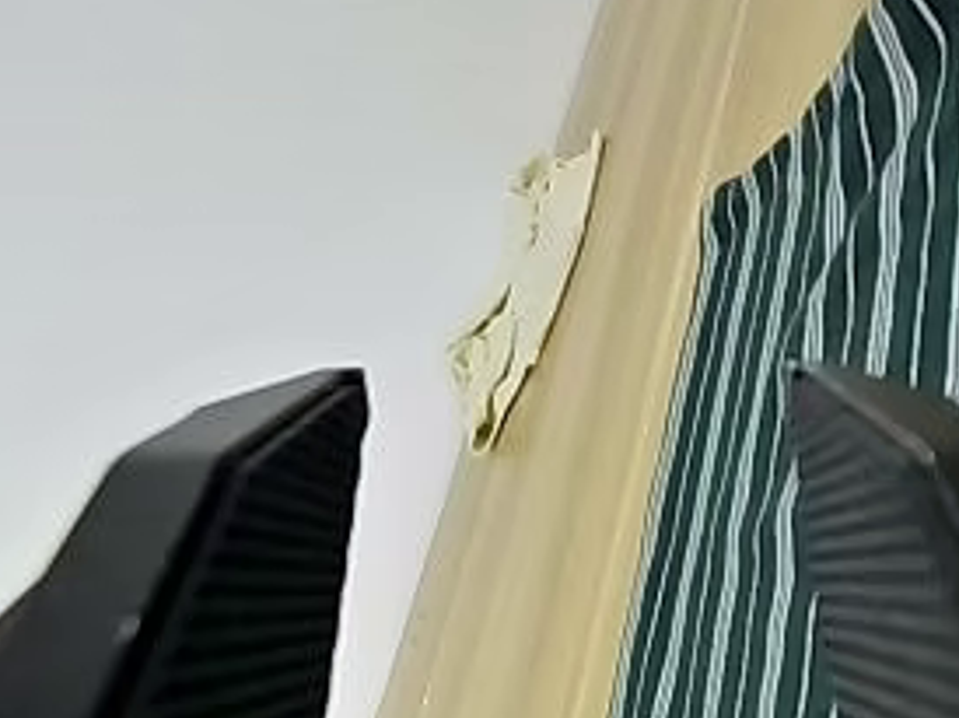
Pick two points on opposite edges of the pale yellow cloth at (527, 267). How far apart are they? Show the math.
Real size ≈ 19.9 cm
Opposite edges: (468, 424), (568, 158)
Size in pixels = √((568 − 468)² + (424 − 158)²) = 284 px
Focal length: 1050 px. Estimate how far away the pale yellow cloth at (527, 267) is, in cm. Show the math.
Depth = focal length × real size / size in pixels = 1050 × 19.9 / 284 = 73.6 cm
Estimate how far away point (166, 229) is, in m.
0.74
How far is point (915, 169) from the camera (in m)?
0.29
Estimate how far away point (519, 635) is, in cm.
50.6
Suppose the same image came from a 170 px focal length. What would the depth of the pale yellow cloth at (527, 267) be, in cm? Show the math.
Depth = focal length × real size / size in pixels = 170 × 19.9 / 284 = 11.9 cm
